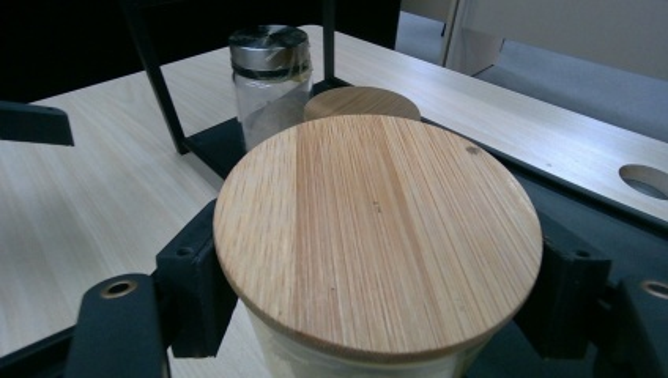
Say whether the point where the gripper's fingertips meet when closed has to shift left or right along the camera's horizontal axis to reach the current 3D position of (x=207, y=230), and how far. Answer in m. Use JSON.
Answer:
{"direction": "left", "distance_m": 0.038}

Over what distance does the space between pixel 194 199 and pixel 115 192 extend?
8.8 centimetres

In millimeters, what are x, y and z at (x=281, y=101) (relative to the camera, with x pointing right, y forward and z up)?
(-49, 322, 82)

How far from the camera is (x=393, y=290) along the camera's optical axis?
6.1 cm

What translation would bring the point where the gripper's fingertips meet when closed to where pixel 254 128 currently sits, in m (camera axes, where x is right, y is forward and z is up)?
(-0.086, 0.225, 0.066)

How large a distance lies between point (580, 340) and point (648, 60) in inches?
80.76

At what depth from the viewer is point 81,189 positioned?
370 millimetres

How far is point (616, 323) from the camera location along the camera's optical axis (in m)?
0.064

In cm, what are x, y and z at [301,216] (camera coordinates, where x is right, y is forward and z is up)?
(-0.7, 7.6, -0.6)

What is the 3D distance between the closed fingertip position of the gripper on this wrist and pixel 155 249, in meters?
0.267

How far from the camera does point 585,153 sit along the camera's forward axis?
1.403 feet

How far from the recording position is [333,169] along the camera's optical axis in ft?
0.290

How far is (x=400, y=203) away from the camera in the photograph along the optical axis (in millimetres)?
78

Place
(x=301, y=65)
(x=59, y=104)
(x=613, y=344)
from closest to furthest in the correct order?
(x=613, y=344), (x=301, y=65), (x=59, y=104)

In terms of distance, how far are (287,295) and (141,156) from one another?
0.425 metres

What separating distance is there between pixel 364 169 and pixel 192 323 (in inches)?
2.10

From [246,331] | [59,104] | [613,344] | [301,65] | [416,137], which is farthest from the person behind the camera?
[59,104]

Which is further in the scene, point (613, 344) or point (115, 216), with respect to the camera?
point (115, 216)

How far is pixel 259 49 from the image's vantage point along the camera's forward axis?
29.7cm

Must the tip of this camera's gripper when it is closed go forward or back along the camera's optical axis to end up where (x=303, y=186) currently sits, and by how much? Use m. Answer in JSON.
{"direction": "back", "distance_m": 0.029}

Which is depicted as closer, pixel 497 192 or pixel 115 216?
pixel 497 192

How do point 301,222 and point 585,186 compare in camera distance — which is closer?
point 301,222

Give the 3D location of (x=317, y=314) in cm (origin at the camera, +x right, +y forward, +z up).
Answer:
(-0.3, 5.8, -2.1)

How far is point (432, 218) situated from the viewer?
75mm

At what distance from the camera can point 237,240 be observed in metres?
0.070

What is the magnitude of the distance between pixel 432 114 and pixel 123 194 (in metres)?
0.409
